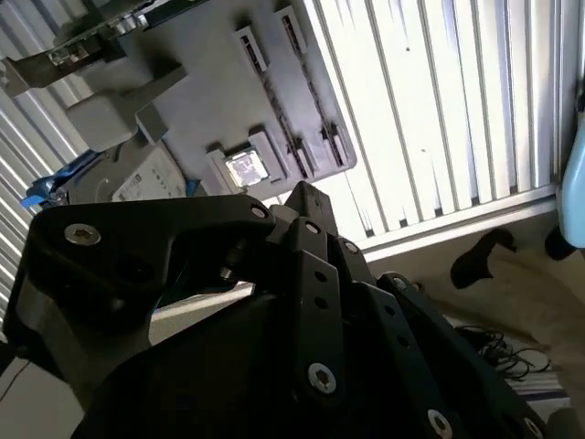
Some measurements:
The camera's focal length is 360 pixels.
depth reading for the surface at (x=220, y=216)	10 cm
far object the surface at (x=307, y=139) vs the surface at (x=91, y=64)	the surface at (x=307, y=139)
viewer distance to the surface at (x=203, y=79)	32 cm
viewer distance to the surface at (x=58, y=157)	38 cm
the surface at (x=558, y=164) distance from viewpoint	37 cm
